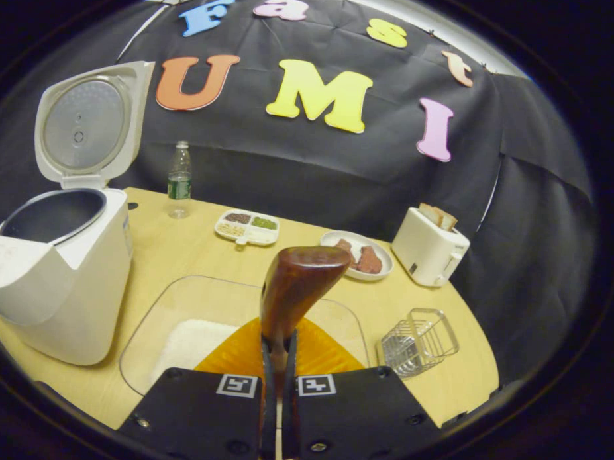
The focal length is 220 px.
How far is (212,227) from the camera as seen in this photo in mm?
518

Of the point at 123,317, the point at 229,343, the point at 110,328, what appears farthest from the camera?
the point at 123,317

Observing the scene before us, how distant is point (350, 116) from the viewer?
0.662 meters

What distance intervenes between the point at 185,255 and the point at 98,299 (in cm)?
26.2

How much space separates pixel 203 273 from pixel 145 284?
0.375ft

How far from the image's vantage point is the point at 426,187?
0.777 m

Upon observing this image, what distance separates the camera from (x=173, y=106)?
21.01 inches

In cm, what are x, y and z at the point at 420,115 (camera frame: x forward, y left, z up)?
(66.0, -49.0, 52.3)

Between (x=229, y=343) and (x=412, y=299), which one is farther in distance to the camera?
(x=412, y=299)

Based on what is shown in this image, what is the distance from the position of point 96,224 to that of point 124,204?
0.077 metres

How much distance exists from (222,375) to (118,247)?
0.857 ft

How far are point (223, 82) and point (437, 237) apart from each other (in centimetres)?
86.2

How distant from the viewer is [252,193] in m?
0.744

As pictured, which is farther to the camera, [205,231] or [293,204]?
[293,204]

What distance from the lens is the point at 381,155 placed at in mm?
721

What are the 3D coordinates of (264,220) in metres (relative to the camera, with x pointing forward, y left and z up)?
(0.607, 0.121, 0.033)

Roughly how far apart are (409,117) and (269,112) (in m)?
0.541

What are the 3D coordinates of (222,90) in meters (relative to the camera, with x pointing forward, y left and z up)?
(0.560, 0.273, 0.571)

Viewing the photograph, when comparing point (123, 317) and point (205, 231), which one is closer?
point (123, 317)

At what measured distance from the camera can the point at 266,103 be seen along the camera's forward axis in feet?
2.012

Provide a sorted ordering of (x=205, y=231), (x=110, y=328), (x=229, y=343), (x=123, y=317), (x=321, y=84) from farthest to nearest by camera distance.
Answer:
(x=321, y=84) > (x=205, y=231) > (x=123, y=317) > (x=110, y=328) > (x=229, y=343)

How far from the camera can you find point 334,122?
0.668 m

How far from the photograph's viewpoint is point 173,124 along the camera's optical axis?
0.578m
